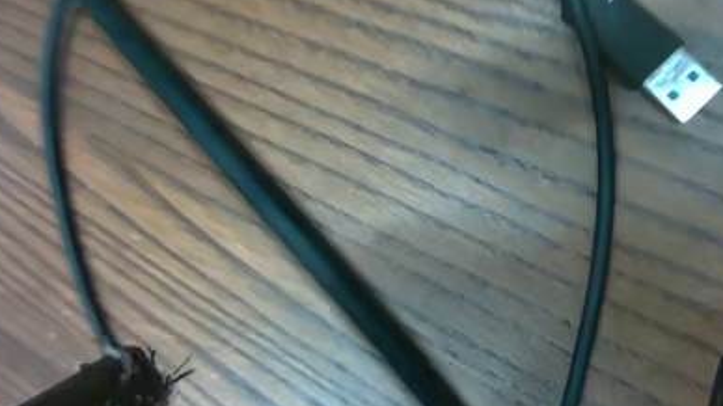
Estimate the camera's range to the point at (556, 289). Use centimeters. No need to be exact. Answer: 15 centimeters.
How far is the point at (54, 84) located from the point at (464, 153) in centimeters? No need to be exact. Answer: 13 centimeters.
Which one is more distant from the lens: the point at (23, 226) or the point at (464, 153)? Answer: The point at (23, 226).
